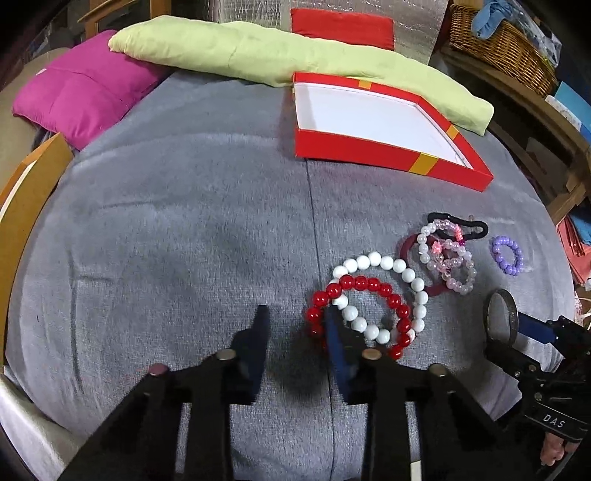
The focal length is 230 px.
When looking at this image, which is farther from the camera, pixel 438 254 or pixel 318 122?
pixel 318 122

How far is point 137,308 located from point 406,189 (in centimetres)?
25.0

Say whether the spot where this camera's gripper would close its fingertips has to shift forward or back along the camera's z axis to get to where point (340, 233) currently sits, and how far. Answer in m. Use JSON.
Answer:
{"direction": "forward", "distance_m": 0.031}

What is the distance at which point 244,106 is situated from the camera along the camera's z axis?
272mm

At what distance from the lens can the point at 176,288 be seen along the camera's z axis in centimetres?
13.1

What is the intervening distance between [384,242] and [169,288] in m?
0.155

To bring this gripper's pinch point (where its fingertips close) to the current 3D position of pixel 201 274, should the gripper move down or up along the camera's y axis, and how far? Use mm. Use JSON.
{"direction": "up", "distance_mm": 22}

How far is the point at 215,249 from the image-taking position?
146mm

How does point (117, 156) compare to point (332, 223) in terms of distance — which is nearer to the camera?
point (332, 223)

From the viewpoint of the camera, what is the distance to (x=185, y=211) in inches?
6.29

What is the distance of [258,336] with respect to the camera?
9.4 cm

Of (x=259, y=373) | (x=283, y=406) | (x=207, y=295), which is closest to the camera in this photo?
(x=259, y=373)

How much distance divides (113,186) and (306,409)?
26.2 cm

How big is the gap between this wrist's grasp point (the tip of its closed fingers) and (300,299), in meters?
0.010

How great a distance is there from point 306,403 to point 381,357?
61 millimetres

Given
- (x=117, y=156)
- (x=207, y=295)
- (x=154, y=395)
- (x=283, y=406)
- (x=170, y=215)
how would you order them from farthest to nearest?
(x=117, y=156), (x=170, y=215), (x=207, y=295), (x=283, y=406), (x=154, y=395)

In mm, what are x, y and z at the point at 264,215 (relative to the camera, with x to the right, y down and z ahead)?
(-22, -28, 164)

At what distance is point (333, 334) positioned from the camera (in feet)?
0.316

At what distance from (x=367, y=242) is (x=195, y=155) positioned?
184 millimetres

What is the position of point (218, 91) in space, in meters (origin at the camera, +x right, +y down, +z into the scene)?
(-0.131, -0.279, 0.301)

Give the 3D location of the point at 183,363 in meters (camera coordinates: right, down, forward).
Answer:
(-0.066, 0.064, 0.111)

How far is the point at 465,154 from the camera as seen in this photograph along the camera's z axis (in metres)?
0.250

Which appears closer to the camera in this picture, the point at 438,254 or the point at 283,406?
the point at 283,406

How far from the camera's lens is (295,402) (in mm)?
108

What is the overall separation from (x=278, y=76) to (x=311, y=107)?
0.134m

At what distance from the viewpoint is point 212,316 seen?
12.5 centimetres

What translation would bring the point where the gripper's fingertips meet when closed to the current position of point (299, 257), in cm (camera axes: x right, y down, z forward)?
(0.3, -3.3, 1.8)
